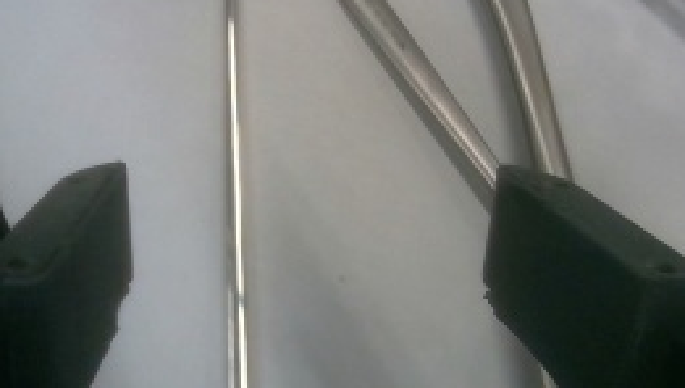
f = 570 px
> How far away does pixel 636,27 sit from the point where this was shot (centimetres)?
About 20.6 centimetres.
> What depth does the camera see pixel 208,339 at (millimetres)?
It's roughly 156 millimetres from the lens.
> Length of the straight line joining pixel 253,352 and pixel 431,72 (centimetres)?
Straight line: 10.5 centimetres.
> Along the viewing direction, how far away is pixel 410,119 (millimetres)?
Roughly 186 millimetres.
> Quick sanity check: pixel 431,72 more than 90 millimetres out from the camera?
Yes.
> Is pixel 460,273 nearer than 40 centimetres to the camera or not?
Yes.
